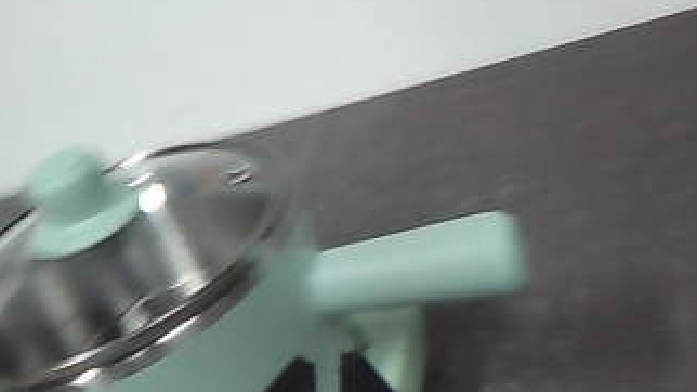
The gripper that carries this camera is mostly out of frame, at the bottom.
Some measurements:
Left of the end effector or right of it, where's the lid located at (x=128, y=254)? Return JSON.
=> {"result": "left"}
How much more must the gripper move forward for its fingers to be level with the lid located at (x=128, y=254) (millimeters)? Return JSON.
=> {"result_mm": 272}
